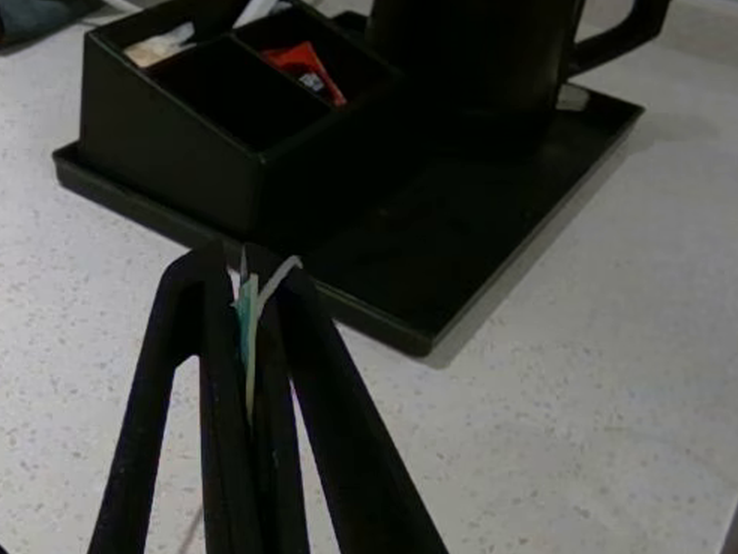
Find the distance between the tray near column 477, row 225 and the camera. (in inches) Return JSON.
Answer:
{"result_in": 22.6}
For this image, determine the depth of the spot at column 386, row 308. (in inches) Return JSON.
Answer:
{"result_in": 19.3}
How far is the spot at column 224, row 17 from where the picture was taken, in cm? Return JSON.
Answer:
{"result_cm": 58.5}
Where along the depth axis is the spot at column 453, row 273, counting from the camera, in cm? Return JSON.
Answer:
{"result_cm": 52.7}
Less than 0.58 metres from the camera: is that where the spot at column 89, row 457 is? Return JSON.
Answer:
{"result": true}
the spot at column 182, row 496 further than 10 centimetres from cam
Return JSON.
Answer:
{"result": true}
